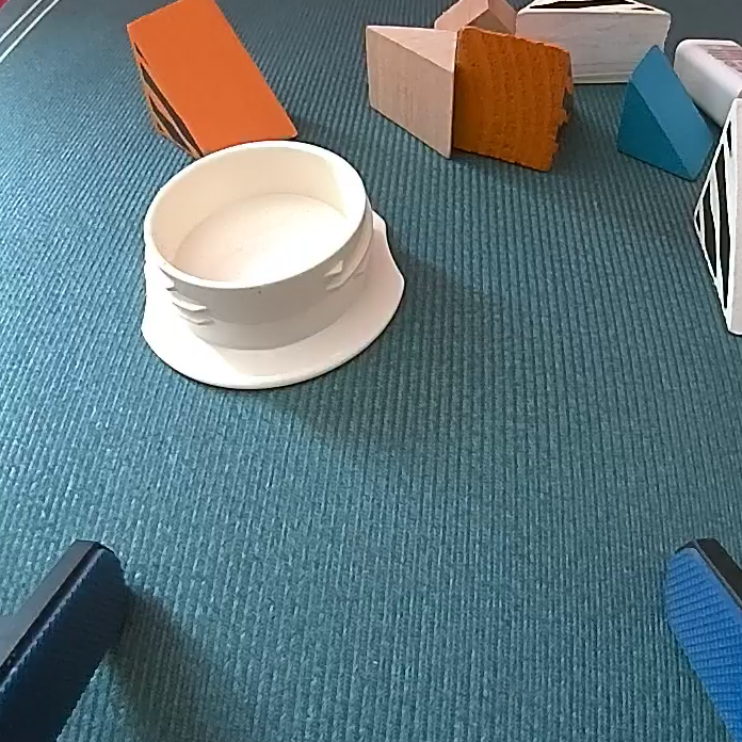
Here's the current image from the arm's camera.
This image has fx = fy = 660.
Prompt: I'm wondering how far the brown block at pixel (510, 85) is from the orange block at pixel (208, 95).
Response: About 0.089 metres.

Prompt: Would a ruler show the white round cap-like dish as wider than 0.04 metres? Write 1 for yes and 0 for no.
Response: 1

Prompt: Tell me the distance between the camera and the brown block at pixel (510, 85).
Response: About 0.164 metres from the camera.

